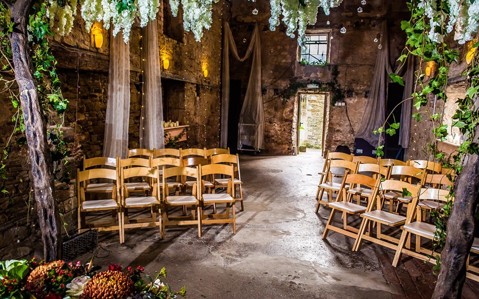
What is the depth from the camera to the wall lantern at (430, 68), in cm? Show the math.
Edges: (431, 60), (429, 76)
Physical size across the view: about 36.8 cm
Size in pixels = sqrt((431 - 429)^2 + (76 - 60)^2) = 16 px
Focal length: about 330 px
Depth = focal length * physical size / size in pixels = 330 * 36.8 / 16 = 759.0 cm
